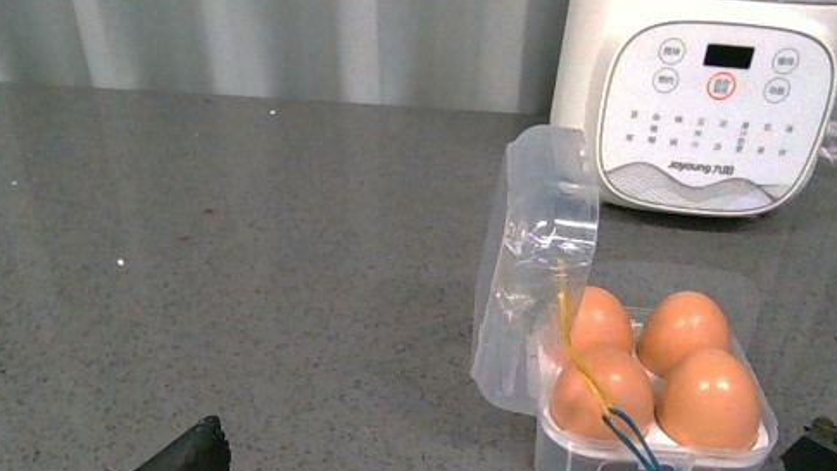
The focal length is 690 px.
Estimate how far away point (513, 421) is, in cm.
33.8
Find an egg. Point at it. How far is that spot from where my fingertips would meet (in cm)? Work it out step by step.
Where the fingertips would meet: pixel (506, 443), depth: about 10.2 cm
Egg: pixel (710, 408), depth: about 27.4 cm
Forward = object depth - fingertip depth = 27.4 - 10.2 = 17.2 cm
Right of the fingertips: about 9.6 cm
Down from the fingertips: about 2.2 cm
Total distance = sqrt(forward^2 + right^2 + down^2) = sqrt(17.2^2 + 9.6^2 + 2.2^2) = 19.8 cm
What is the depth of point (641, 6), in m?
0.458
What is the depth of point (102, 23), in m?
0.724
